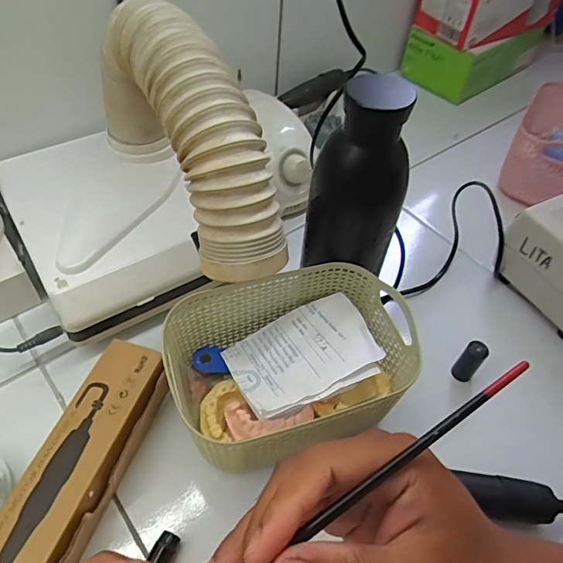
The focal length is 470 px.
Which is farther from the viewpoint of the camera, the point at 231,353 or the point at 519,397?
the point at 519,397

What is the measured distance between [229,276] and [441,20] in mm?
573

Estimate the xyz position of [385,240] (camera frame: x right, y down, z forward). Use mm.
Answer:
(84, -33, 379)

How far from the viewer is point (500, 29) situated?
69.0 centimetres

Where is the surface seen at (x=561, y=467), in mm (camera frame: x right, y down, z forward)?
(284, 189, 475)

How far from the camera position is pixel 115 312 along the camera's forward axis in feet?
1.247

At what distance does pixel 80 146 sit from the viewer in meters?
0.472

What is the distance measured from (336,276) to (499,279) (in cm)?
20.5

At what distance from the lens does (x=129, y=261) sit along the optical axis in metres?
0.377

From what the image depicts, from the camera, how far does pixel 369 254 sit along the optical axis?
375 mm

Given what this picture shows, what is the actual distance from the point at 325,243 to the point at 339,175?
6.2cm

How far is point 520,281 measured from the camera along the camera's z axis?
17.95 inches

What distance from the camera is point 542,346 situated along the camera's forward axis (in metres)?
0.449

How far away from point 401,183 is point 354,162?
0.042 meters

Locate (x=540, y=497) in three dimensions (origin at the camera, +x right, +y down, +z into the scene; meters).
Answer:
(0.181, 0.151, 0.326)

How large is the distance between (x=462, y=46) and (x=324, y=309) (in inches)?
19.80

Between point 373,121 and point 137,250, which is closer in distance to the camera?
point 373,121

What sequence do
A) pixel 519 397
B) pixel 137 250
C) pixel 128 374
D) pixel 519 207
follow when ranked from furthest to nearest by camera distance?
pixel 519 207 > pixel 519 397 > pixel 137 250 > pixel 128 374

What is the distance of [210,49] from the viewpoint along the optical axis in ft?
1.008

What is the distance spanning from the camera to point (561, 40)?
94.5 centimetres

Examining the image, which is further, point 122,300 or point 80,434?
point 122,300

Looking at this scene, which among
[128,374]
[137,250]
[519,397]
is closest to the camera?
[128,374]

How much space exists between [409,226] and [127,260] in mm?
332
